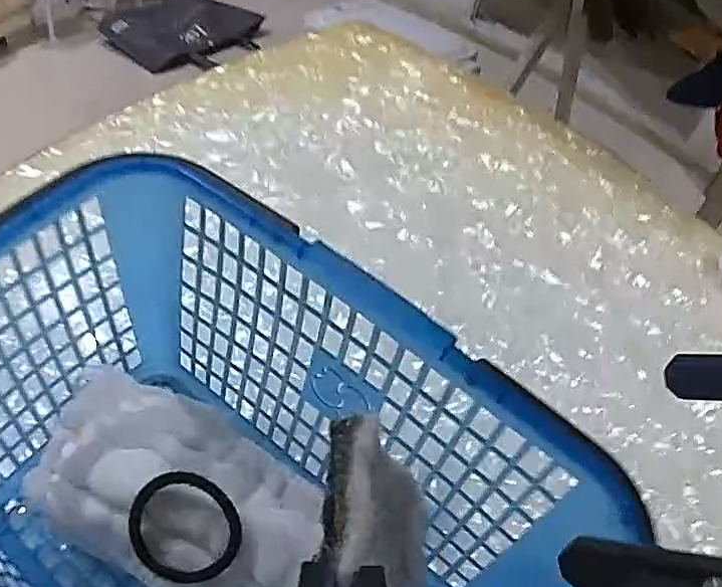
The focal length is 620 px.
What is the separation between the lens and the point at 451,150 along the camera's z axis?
1.712 ft

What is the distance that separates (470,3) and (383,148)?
62.56 inches

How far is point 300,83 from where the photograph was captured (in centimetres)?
55.2

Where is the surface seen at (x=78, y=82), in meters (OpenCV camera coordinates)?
(-0.647, -0.525, 1.291)

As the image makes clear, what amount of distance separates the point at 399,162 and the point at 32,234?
326 millimetres

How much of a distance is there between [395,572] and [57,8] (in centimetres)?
177.8

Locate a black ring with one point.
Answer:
(183, 526)

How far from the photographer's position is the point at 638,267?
47.7cm

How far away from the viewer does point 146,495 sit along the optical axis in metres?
0.21

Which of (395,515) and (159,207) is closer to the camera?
(395,515)

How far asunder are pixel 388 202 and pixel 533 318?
0.14 m

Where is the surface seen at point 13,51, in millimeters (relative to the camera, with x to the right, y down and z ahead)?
(-894, -690, 1365)

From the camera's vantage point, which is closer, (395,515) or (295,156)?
(395,515)

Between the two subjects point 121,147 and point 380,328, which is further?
point 121,147

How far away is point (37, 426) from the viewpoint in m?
0.26

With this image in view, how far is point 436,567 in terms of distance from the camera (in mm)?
263

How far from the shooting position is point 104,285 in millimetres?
265

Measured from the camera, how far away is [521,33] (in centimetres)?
184.6
